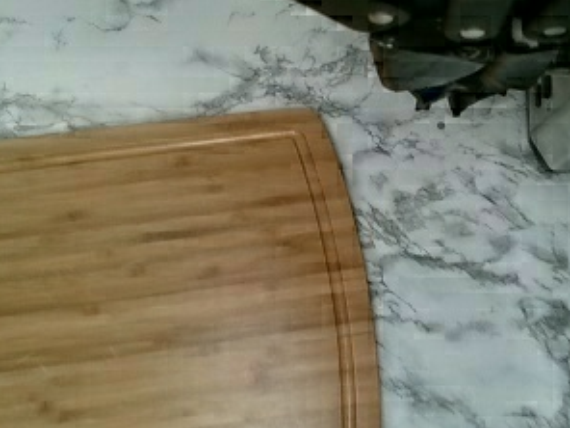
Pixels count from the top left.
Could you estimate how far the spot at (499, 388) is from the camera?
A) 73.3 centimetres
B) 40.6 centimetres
B
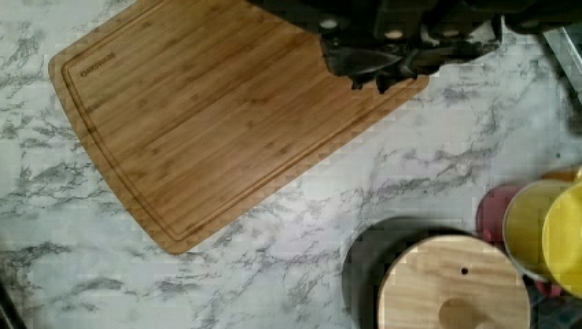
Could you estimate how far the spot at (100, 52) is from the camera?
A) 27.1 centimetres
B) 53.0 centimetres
B
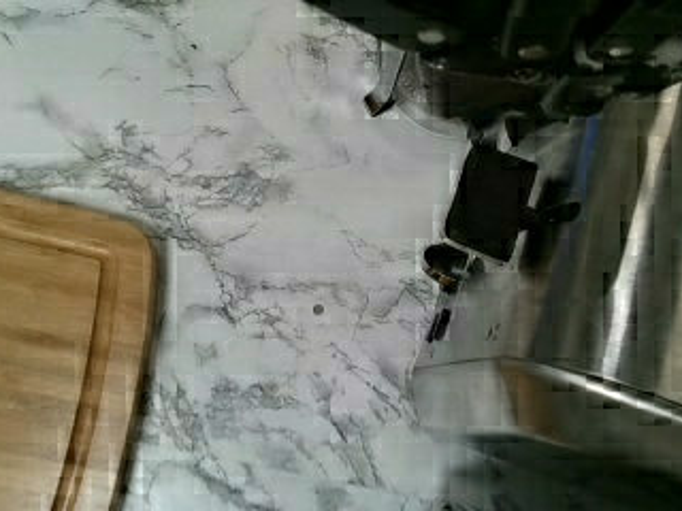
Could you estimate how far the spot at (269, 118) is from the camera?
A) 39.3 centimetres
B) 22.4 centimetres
A
